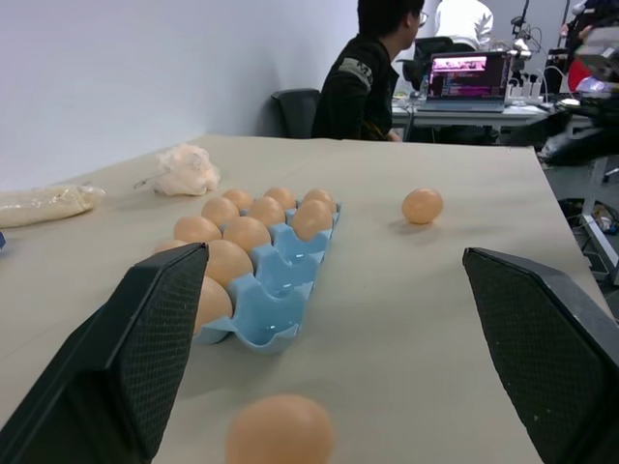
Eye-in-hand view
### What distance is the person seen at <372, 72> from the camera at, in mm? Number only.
1085

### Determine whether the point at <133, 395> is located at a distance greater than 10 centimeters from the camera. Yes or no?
No

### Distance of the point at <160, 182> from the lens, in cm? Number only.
57.2

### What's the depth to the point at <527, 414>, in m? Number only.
0.075

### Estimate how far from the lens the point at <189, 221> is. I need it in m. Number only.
0.341

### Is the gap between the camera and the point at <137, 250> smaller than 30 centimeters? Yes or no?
No

